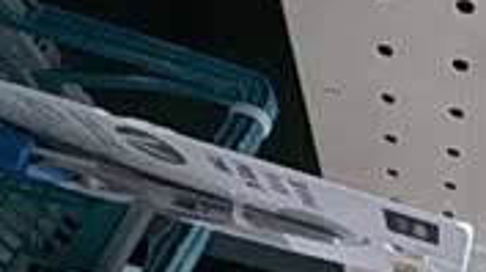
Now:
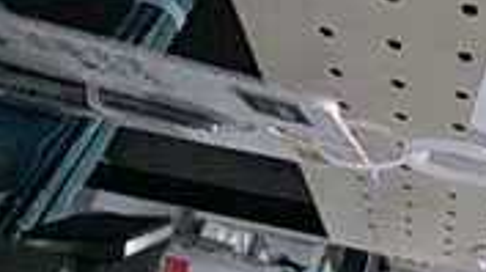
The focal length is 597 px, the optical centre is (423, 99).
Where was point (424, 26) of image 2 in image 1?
[484, 140]
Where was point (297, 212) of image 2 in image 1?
out of view
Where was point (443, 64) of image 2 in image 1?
out of view
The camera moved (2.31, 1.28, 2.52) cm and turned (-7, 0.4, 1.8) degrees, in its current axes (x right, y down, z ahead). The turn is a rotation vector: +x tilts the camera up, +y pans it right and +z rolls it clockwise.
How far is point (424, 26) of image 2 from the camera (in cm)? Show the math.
Match in image 1: (484, 140)
Lens distortion: small
With the camera's turn undone = (484, 140) rotated by (7, -0.4, -1.8) degrees = (480, 65)
Parallax in x = 480 - 424 = 56 px
Pixels from centre = 480 - 423 = 57 px
Depth = (focal length · move right - pixels from centre · move ahead) / parallax = (597 · 2.31 - 57 · 2.52) / 56 = (1379.07 - 143.64) / 56 = 1235.43 / 56 = 22.1 cm
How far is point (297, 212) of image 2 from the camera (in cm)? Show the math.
Match in image 1: out of view, so can't triangulate
Estimated depth ≈ 52.1 cm
